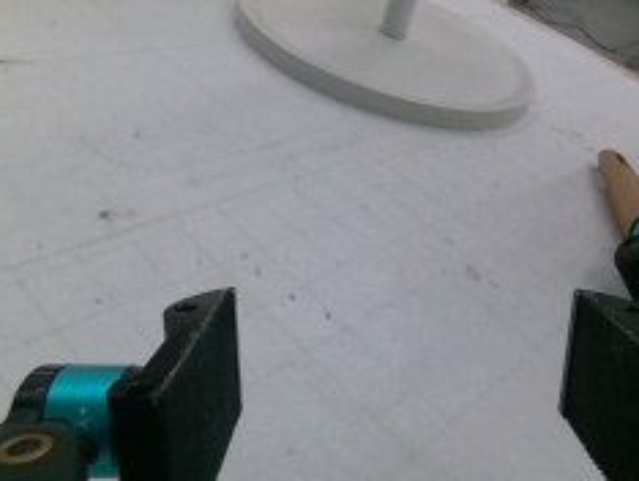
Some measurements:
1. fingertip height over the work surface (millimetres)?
approx. 66 millimetres
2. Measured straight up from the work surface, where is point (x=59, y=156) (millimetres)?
approx. 0 millimetres
